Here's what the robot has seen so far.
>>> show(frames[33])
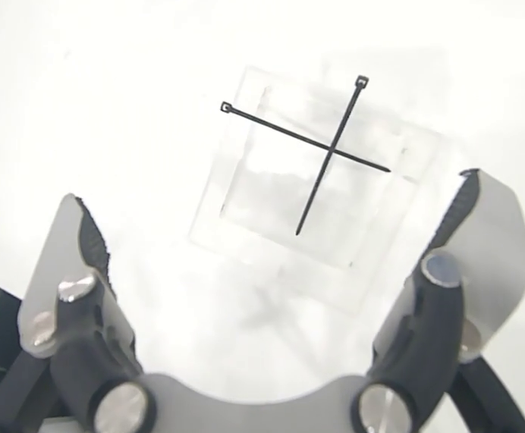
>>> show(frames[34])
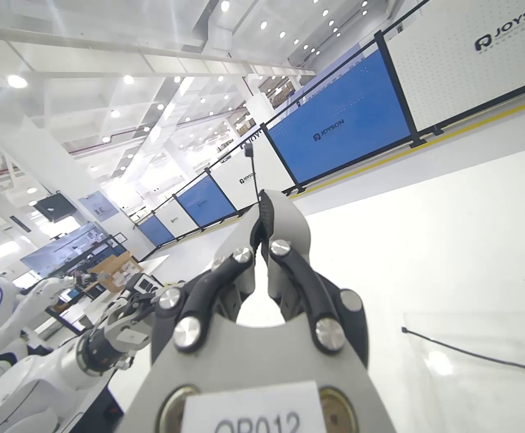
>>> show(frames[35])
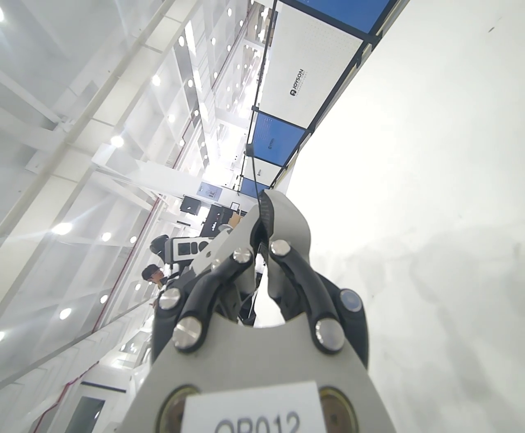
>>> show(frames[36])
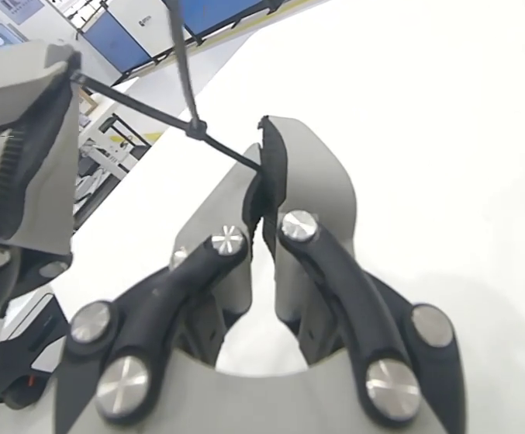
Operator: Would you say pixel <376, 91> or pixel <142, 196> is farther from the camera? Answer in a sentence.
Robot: Depth comparison of pixel <376, 91> and pixel <142, 196>: the farther is pixel <142, 196>.
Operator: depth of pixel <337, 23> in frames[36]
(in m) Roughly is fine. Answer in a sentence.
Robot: The z-distance from the camera to pixel <337, 23> in frames[36] is 0.44 m.
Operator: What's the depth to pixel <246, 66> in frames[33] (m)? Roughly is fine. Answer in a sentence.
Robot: Pixel <246, 66> in frames[33] appears at a camera distance of 0.19 m.
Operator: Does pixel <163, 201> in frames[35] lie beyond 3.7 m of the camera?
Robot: Yes.
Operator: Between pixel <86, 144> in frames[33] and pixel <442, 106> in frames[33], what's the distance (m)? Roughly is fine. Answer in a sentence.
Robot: The actual distance between pixel <86, 144> in frames[33] and pixel <442, 106> in frames[33] is close to 0.22 m.
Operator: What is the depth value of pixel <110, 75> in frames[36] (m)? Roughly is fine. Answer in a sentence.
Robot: Pixel <110, 75> in frames[36] has a depth from the camera of 5.34 m.
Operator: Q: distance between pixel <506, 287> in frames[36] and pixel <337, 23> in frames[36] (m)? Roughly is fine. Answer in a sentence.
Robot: The estimated distance from pixel <337, 23> in frames[36] to pixel <506, 287> in frames[36] is 0.41 m.
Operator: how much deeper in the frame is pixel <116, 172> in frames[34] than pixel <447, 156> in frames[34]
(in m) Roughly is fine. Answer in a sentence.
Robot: Pixel <116, 172> in frames[34] is farther from the camera than pixel <447, 156> in frames[34] by 5.23 m.
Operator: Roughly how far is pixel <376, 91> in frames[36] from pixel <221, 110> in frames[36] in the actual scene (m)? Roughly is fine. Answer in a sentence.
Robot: Going straight from pixel <376, 91> in frames[36] to pixel <221, 110> in frames[36] covers 0.27 m.
